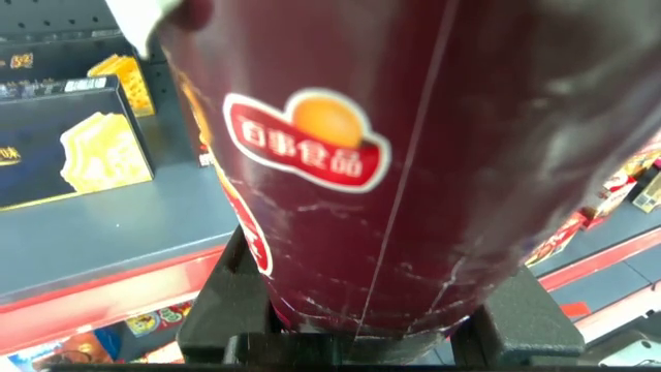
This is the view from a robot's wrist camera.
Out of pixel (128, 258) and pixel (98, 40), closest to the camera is pixel (128, 258).
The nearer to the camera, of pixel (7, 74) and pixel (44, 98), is pixel (44, 98).
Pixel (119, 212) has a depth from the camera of 32 cm.
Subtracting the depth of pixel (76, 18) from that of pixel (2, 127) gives -12 cm.
